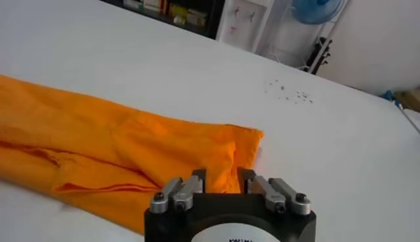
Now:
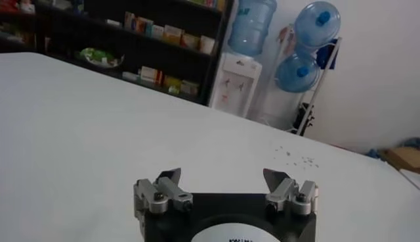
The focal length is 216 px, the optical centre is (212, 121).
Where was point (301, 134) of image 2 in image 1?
[313, 72]
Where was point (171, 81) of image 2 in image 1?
[177, 10]
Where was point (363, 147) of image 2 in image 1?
[379, 88]
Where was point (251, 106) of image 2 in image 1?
[261, 40]
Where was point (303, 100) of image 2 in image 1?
[321, 35]
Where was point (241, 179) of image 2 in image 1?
[225, 110]
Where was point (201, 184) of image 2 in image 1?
[182, 113]
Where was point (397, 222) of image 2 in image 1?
[377, 156]
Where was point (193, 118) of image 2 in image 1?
[185, 47]
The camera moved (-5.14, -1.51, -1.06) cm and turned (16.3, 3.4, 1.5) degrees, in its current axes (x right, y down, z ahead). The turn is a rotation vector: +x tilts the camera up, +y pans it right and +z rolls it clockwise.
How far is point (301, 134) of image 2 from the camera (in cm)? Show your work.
Match in image 1: (313, 72)
Lens distortion: small
Corrected for the turn = (313, 72) rotated by (-16.3, -3.4, -1.5) degrees = (295, 132)
Shift in x = 295 - 301 = -6 px, too small to triangulate
Estimated depth ≈ 187.4 cm
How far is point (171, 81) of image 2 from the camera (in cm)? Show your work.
Match in image 1: (177, 10)
Lens distortion: small
Corrected for the turn = (177, 10) rotated by (-16.3, -3.4, -1.5) degrees = (166, 80)
Shift in x = 166 - 171 = -5 px, too small to triangulate
Estimated depth ≈ 189.5 cm
